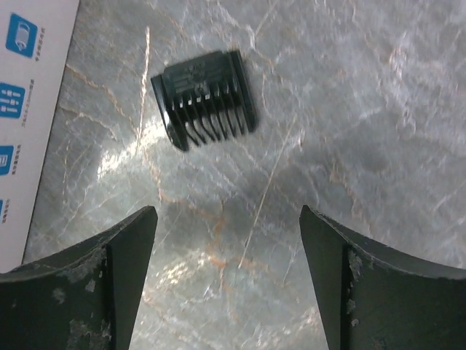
Operator: To move the box at (36,28) toward the middle of the image, do I slide it left or right?
Robot: Right
Operator: Would a gripper entering from the right border of the photo reach the box at (36,28) sooner than one entering from the left border?
Robot: No
